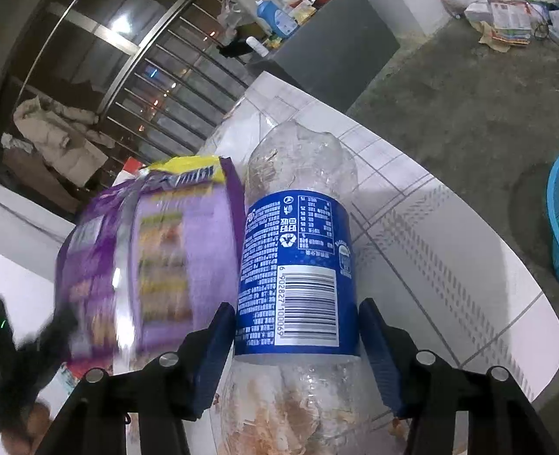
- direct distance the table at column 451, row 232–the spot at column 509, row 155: 0.653 m.
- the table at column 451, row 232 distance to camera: 0.126 m.
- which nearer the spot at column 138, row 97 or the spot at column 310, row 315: The spot at column 310, row 315.
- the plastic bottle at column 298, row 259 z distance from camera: 0.105 m.
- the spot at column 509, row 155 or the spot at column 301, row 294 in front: The spot at column 301, row 294.
